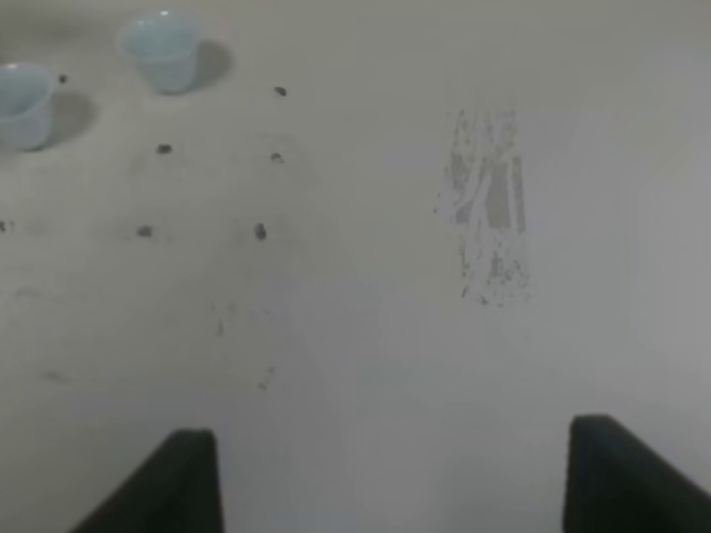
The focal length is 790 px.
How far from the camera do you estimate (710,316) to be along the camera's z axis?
0.434 metres

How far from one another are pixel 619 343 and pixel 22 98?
408 millimetres

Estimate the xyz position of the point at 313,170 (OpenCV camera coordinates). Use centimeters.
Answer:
(-2.7, -6.3, 51.6)

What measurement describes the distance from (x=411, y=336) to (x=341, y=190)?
120 millimetres

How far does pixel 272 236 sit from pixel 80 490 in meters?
0.178

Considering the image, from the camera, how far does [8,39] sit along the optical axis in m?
0.612

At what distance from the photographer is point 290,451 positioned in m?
0.387

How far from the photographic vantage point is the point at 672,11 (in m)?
0.624

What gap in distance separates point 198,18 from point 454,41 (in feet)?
0.661

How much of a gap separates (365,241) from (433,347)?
85 mm

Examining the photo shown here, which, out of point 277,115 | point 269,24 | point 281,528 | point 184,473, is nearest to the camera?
point 184,473

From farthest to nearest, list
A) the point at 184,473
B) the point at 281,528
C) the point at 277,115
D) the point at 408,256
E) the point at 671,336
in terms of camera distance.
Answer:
the point at 277,115 → the point at 408,256 → the point at 671,336 → the point at 281,528 → the point at 184,473

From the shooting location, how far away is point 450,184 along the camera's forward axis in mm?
505

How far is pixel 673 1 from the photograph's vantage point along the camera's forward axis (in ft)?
2.074

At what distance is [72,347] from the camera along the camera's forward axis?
42.8cm

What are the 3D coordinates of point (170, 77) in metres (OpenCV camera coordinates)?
(-0.129, -0.131, 0.554)

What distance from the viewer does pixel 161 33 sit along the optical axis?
568 mm

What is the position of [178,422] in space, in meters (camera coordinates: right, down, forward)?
(-0.088, 0.078, 0.398)

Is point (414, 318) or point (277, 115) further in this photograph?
point (277, 115)

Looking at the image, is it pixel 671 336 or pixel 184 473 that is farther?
pixel 671 336

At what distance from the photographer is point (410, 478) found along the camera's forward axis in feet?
1.233

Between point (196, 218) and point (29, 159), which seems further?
point (29, 159)

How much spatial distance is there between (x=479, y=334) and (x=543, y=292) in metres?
0.048
